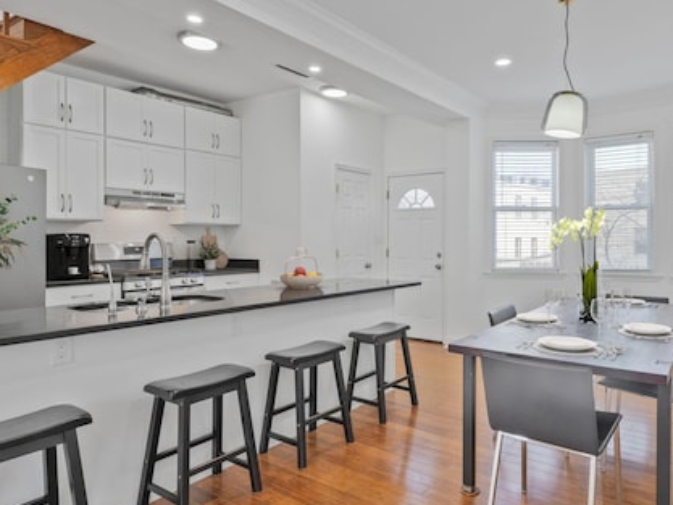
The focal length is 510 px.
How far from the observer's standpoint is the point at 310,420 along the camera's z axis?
3064mm

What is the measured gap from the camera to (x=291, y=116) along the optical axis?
5463 millimetres

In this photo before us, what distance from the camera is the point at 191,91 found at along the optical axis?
5.67 metres

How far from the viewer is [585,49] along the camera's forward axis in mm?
3916

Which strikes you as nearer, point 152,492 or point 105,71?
point 152,492

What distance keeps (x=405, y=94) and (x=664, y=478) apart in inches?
142

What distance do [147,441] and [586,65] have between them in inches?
173

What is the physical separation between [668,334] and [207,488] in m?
2.50

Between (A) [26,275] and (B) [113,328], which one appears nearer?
(B) [113,328]

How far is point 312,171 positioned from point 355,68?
1712mm

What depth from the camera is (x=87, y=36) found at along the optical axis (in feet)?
13.4

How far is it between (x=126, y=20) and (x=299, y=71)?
4.06ft

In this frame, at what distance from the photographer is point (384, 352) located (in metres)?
3.92

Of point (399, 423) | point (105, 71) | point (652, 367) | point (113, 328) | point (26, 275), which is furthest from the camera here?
point (105, 71)

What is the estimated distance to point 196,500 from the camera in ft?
8.59

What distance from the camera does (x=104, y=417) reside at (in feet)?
8.15

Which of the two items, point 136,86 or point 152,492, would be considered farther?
point 136,86

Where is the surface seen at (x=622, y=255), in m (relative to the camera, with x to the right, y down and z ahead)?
(3.13, 0.04, 5.22)

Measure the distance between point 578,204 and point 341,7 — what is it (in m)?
3.59

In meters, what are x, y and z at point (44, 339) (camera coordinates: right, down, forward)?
(-1.16, 0.35, 2.21)

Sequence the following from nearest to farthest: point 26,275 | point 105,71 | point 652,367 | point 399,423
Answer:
point 652,367 → point 399,423 → point 26,275 → point 105,71

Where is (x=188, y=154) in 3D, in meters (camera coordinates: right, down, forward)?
(-1.52, -1.03, 5.51)

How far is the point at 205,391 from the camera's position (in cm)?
248
